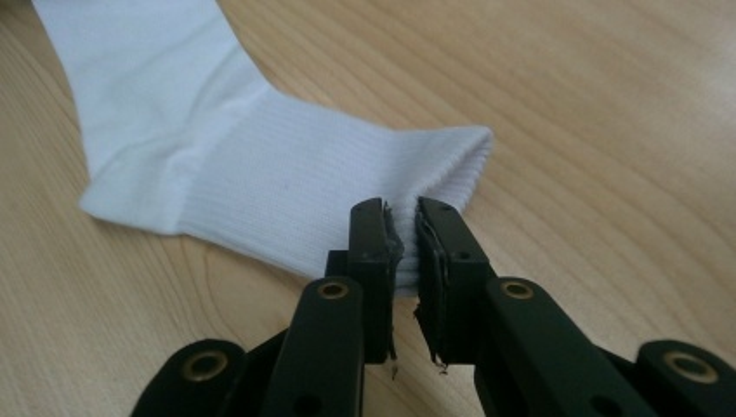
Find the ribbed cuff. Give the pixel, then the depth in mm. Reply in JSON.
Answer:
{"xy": [434, 164], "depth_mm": 124}

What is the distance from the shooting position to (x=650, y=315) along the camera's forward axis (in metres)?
0.122

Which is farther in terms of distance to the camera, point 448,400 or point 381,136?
point 381,136

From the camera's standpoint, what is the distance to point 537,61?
168mm

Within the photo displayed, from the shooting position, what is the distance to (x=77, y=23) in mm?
188

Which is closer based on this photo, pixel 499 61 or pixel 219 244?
pixel 219 244

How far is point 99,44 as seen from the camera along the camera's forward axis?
0.182 meters

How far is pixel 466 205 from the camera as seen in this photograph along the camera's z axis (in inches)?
5.35

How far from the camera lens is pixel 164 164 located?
15.0 centimetres

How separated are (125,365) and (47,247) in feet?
0.196

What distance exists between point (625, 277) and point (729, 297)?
3.1 cm

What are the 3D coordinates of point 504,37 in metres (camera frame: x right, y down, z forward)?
(0.064, -0.080, 0.175)

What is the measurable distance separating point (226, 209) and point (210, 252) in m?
0.017

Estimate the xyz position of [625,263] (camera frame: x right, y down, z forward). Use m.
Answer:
(0.090, 0.019, 0.129)

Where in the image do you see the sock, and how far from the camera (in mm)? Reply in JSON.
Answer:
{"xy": [200, 131], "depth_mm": 156}

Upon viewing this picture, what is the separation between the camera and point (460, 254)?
7.8 cm

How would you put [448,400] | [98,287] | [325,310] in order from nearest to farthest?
1. [325,310]
2. [448,400]
3. [98,287]

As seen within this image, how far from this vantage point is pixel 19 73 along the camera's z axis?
183 millimetres

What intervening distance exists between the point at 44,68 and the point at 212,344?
8.06 inches
